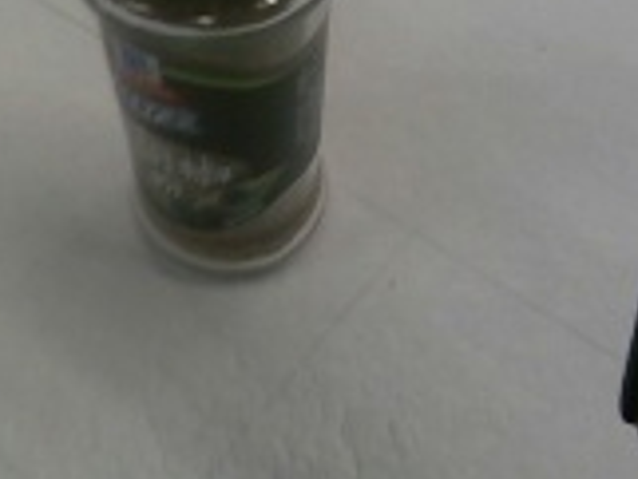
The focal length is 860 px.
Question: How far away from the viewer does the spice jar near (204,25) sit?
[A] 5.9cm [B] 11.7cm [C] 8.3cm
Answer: B

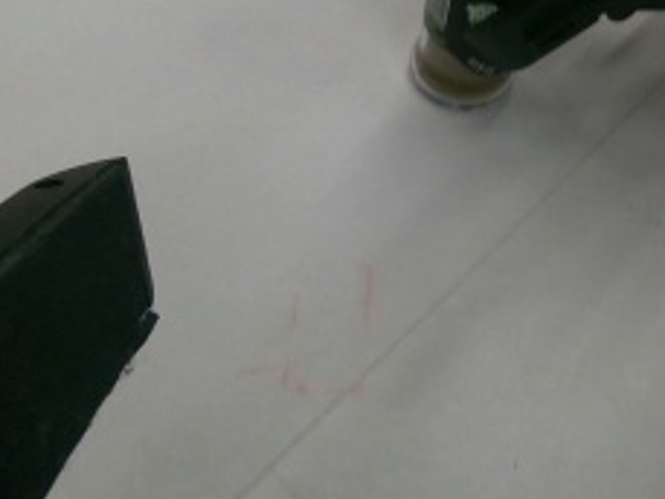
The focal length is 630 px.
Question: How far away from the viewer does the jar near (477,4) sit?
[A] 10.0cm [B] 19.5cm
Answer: B

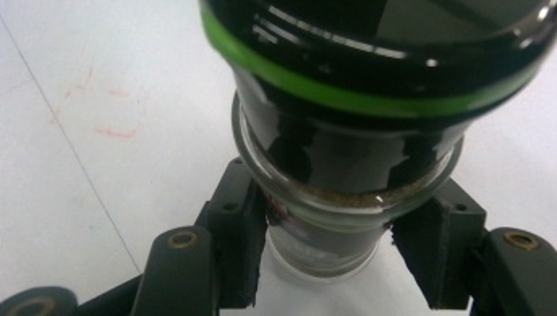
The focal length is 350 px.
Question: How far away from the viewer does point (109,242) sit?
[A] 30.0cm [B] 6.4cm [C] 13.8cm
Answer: C

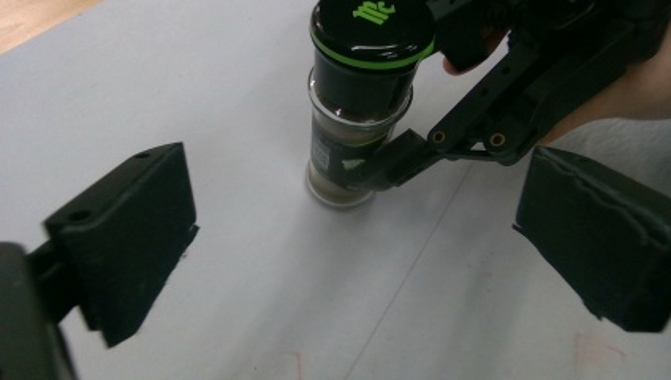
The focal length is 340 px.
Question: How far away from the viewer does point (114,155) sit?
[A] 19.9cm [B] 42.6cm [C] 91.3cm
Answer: A

